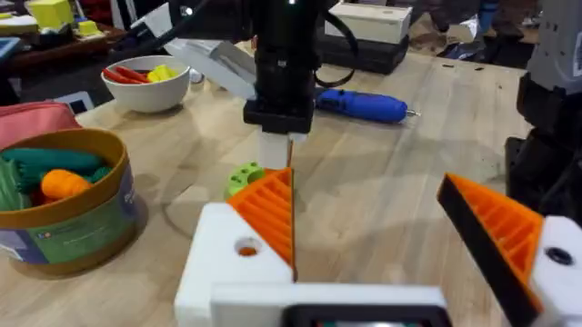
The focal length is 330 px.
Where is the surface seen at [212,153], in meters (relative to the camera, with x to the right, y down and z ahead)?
(-0.117, -0.020, 0.508)

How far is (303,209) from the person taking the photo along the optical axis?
410 mm

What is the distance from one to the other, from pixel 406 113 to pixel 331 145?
0.15 meters

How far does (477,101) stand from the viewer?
66.2cm

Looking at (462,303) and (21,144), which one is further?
(21,144)

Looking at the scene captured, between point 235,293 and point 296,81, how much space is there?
238 millimetres

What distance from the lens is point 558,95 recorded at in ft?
1.09

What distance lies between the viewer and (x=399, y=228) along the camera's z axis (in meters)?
0.39

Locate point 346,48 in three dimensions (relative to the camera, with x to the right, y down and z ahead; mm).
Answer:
(136, -279, 781)

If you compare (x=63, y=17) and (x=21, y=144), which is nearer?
(x=21, y=144)

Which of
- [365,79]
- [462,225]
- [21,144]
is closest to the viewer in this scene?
[462,225]

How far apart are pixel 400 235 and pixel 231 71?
25.6cm

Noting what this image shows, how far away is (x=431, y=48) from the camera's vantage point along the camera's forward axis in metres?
1.23

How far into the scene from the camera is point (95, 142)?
14.79 inches

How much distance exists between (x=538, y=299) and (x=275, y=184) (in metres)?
0.12

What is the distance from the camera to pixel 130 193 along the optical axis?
34.6 centimetres

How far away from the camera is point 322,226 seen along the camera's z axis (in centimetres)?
38.6

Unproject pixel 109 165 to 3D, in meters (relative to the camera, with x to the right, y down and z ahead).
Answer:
(-0.206, -0.001, 0.382)

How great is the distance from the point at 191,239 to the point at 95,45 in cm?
132.6

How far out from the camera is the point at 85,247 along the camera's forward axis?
0.31 meters

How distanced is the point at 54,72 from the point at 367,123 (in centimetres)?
359.0

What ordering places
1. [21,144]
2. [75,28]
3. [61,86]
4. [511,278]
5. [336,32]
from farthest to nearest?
[61,86], [75,28], [336,32], [21,144], [511,278]

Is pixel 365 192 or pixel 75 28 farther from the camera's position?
pixel 75 28
